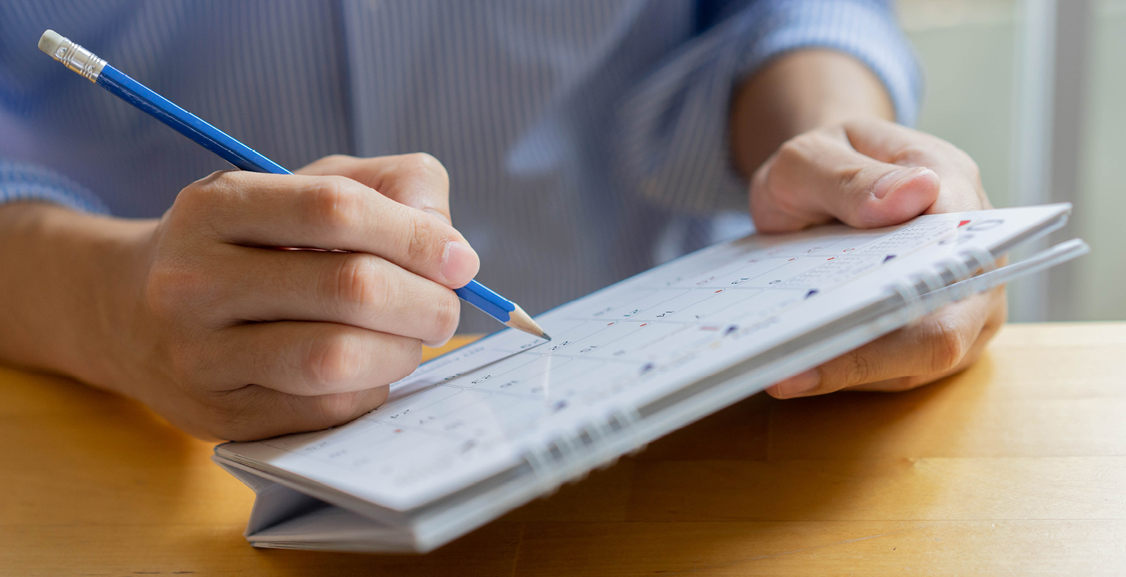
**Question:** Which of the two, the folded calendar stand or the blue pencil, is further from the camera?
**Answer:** blue pencil

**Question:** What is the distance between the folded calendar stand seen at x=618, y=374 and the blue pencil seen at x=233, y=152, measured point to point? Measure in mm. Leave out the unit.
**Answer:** 124

